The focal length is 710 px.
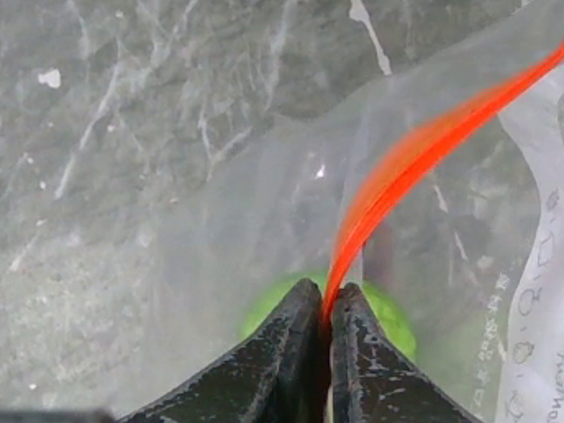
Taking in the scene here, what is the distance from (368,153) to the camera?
15.30 inches

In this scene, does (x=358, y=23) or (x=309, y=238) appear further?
(x=358, y=23)

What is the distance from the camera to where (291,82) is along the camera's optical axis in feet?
1.317

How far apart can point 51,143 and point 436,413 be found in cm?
35.5

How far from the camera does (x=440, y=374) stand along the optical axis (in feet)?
1.163

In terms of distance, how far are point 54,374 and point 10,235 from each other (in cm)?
7.8

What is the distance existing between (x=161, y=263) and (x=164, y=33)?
0.133 m

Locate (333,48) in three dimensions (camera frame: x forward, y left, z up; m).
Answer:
(0.406, -0.030, 0.094)

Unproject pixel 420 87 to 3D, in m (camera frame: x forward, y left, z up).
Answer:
(0.396, -0.079, 0.070)

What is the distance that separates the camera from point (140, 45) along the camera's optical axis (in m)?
0.413

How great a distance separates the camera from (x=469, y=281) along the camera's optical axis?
36.6cm

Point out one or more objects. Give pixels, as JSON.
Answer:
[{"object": "clear plastic bag", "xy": [548, 272]}]

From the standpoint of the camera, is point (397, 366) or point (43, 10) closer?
point (397, 366)

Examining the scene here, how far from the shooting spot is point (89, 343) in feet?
1.213

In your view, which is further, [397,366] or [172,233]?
[172,233]

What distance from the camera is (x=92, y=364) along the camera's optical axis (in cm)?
36.7

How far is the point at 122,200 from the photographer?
0.389 m

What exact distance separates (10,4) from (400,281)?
0.274 m
